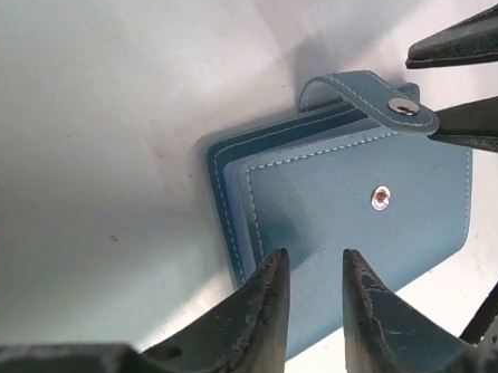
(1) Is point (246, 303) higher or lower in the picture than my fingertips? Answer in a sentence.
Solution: Point (246, 303) is lower in the picture.
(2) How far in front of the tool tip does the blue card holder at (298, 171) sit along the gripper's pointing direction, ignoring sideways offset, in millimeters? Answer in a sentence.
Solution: The remaining forward travel before the fingers are even with the blue card holder at (298, 171) is 20 millimeters.
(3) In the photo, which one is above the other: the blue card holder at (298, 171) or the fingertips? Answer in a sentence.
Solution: In the photo, the blue card holder at (298, 171) is above the fingertips.
